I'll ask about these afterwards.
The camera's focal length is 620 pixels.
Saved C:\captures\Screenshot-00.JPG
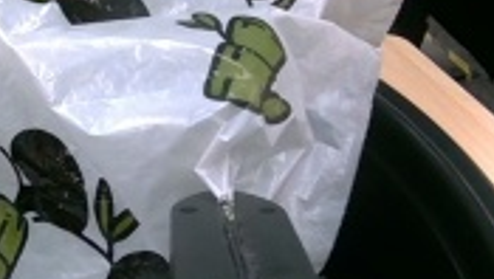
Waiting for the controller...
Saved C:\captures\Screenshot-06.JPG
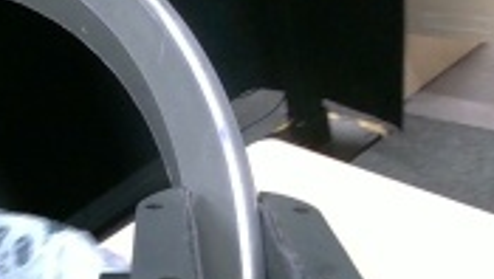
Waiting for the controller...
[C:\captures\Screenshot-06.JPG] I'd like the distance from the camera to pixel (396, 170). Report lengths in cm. 177.8 centimetres.
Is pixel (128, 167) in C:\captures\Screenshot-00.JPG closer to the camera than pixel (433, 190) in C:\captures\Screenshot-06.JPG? Yes.
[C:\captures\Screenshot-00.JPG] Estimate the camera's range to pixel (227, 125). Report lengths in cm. 14.2 centimetres.
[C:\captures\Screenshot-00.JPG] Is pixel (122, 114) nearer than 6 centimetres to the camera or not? No.
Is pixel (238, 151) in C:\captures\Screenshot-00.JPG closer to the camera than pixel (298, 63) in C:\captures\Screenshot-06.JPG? Yes.
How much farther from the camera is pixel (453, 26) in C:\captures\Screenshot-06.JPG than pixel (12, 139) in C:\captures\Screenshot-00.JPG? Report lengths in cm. 165.3 centimetres.
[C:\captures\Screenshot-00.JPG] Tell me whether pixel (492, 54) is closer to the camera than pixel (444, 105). No.
